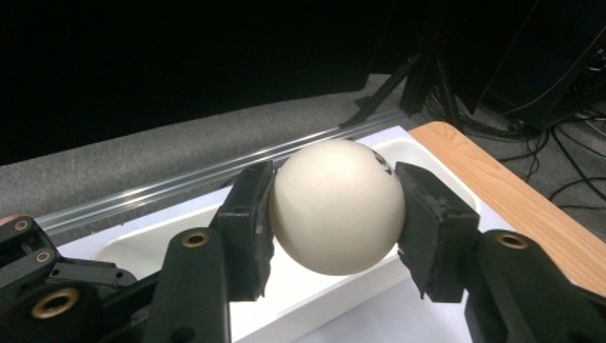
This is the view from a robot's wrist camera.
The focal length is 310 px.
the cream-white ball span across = 3.8cm
